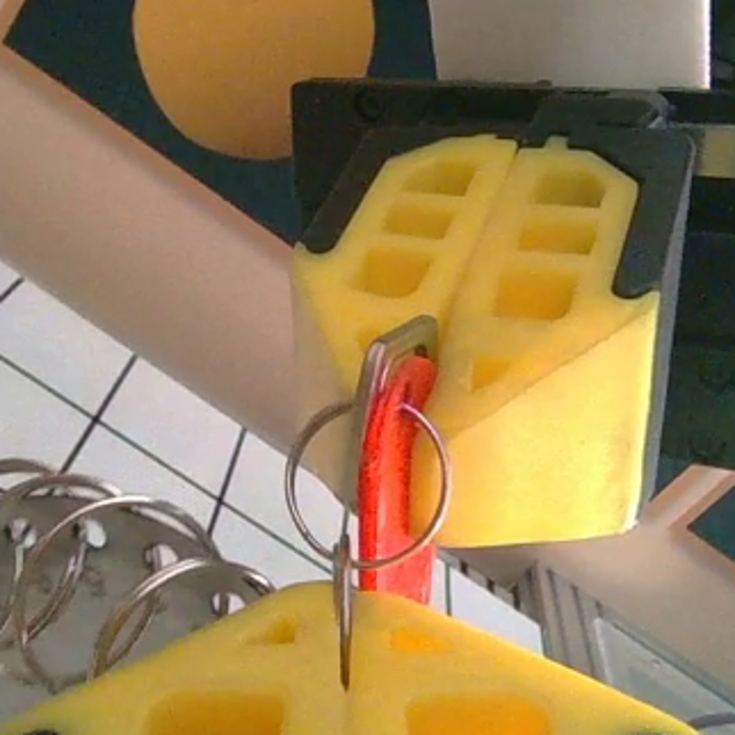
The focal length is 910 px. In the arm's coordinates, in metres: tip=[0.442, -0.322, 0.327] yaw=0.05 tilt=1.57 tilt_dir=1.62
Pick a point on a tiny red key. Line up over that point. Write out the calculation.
Tiny red key: pixel (398, 466)
Spot straight below the gripper: below the image
Offset right in the image ~ -0.001 m
Offset up in the image ~ 0.013 m
Image right, in the arm's axes = (cos(yaw), sin(yaw)) = (cos(0.05), sin(0.05)) = (0.999, 0.050)
Image up, in the arm's axes = (-sin(yaw), cos(yaw)) = (-0.050, 0.999)
Move = offset right * image right + offset up * image up = -0.001 * (0.999, 0.050) + 0.013 * (-0.050, 0.999) = (-0.002, 0.013) m
Target = tip + move = (0.442, -0.322) + (-0.002, 0.013) = (0.440, -0.309) m
Length of the move = sqrt((-0.002)**2 + 0.013**2) = 0.013 m
Already lined up (within 0.02 m)? 0.013 < 0.02, so yes
